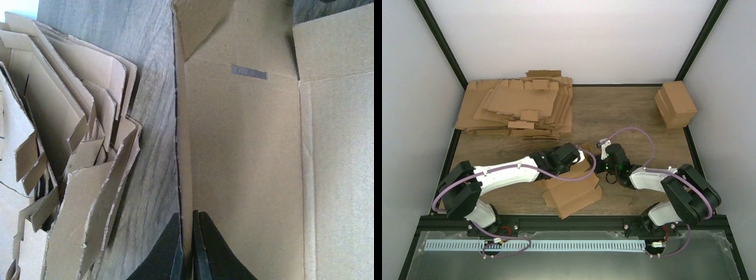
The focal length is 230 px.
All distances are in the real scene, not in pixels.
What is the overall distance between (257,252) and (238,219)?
2.7 centimetres

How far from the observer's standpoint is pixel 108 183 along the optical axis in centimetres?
21.0

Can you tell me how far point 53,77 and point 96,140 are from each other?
5.62 inches

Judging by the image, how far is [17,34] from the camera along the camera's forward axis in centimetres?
33.8

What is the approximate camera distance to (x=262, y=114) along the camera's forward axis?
161mm

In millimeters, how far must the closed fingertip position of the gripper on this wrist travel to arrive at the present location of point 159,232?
166

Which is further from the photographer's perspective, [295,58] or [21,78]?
[21,78]

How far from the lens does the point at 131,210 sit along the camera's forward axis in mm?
271

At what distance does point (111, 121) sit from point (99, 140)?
30 millimetres

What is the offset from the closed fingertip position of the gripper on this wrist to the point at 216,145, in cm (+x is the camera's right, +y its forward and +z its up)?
(1.9, 6.5, 3.2)

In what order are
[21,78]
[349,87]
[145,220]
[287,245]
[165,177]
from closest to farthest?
1. [349,87]
2. [287,245]
3. [165,177]
4. [145,220]
5. [21,78]

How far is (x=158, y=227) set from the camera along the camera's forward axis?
0.245 meters

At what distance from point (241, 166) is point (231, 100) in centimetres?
4.6

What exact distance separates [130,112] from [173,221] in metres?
0.203

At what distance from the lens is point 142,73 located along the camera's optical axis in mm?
252

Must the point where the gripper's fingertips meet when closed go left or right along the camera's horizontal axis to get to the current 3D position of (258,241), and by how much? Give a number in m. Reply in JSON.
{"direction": "right", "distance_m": 0.048}

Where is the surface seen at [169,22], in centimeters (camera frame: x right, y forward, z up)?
(-2.0, 22.7, 11.9)

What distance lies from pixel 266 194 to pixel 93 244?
0.600 ft

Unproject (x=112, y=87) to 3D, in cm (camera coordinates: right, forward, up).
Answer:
(-8.7, 25.9, 6.2)

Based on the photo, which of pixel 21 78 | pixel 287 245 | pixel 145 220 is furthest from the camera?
pixel 21 78

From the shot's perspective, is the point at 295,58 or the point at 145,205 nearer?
the point at 295,58

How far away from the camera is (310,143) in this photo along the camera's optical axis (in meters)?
0.155

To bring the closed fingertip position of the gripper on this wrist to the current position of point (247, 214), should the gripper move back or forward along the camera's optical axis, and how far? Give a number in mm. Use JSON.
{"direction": "forward", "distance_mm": 64}

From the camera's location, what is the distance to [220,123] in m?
0.160

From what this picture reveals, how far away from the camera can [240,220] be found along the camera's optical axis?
159 mm

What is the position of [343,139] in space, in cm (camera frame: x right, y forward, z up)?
(9.7, 14.2, 0.2)

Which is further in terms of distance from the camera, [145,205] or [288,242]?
[145,205]
